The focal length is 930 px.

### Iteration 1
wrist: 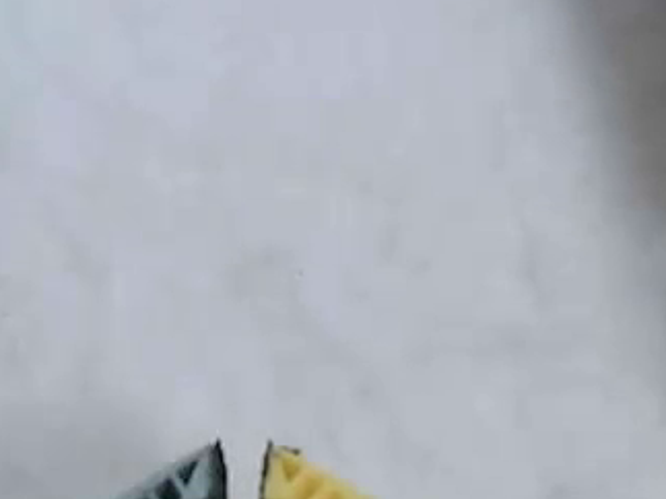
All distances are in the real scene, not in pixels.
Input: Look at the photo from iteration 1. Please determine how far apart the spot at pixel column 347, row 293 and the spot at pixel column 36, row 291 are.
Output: 5.9 centimeters
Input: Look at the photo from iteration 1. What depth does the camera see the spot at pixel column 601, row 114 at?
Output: 20.0 centimeters

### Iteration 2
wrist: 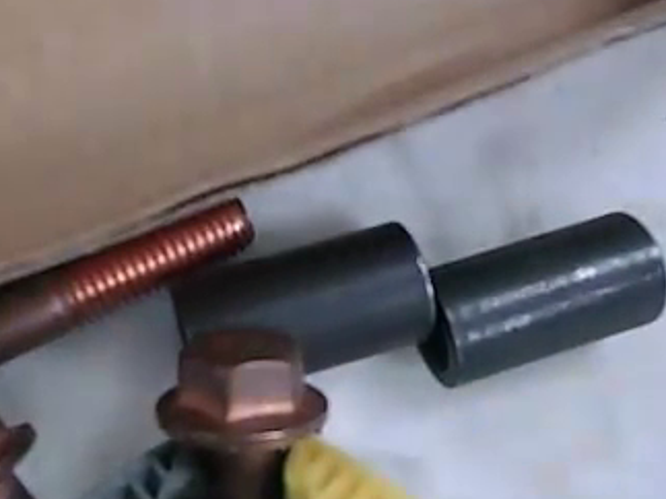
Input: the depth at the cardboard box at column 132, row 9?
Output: 14.9 centimeters
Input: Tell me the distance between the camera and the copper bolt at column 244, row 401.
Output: 11.4 centimeters
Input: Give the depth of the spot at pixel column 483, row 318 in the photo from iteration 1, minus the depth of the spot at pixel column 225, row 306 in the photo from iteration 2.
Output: 3.9 centimeters
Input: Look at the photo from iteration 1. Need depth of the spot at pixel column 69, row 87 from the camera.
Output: 19.5 centimeters

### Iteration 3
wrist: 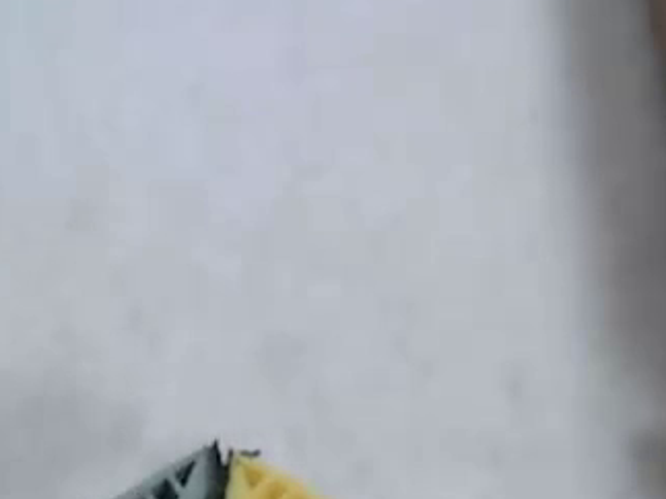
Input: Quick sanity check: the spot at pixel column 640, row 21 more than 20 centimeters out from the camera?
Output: Yes
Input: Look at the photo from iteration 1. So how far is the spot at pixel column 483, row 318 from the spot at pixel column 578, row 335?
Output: 1.8 centimeters
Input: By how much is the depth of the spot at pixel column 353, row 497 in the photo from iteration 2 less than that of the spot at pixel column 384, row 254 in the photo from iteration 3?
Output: 10.7 centimeters
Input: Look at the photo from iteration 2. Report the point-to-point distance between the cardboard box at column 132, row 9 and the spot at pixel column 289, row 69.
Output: 2.7 centimeters
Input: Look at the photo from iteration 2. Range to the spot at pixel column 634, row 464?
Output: 16.6 centimeters
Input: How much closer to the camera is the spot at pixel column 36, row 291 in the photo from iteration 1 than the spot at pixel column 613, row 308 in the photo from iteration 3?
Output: 4.7 centimeters
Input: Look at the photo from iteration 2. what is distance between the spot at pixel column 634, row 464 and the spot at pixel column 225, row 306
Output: 8.0 centimeters
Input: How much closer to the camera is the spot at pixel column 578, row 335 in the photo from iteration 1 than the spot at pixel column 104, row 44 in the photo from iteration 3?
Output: 5.3 centimeters
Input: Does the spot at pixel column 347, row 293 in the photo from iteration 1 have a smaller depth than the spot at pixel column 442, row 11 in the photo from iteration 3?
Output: Yes
